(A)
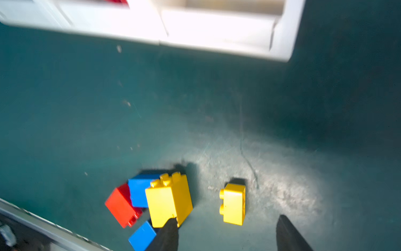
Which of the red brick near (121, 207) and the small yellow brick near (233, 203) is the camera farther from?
The red brick

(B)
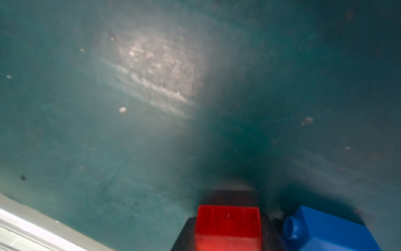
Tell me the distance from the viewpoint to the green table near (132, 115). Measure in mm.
81 millimeters

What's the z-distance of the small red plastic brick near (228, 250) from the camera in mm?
81 millimeters

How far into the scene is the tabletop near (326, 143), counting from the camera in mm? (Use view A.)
146 millimeters

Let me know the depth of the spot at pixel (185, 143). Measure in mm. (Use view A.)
205 millimeters

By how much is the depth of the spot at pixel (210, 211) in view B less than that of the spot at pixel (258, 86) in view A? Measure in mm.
81 millimeters

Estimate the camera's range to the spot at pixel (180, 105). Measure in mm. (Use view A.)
202 millimeters

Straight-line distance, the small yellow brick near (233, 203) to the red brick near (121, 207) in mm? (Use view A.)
143 millimeters

